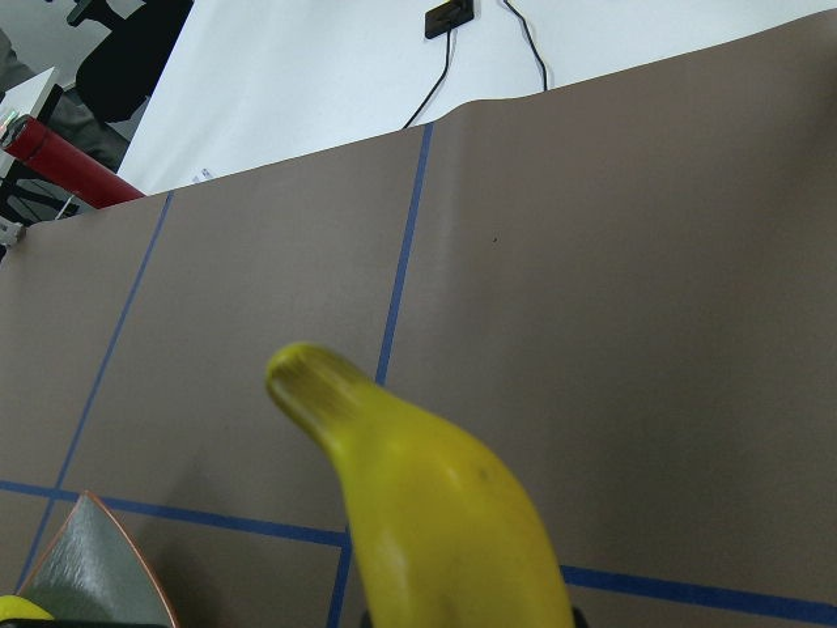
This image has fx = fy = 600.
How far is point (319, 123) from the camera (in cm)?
89.7
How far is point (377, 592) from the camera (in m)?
0.115
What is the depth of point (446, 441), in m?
0.123
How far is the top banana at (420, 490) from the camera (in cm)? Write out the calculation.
True size: about 3.3 cm
Opposite edges: (350, 523), (496, 456)
Apparent size = sqrt((496 - 350)^2 + (523 - 456)^2) = 161 px
Distance from the camera = focal length * true size / apparent size = 600 * 3.3 / 161 = 12.3 cm
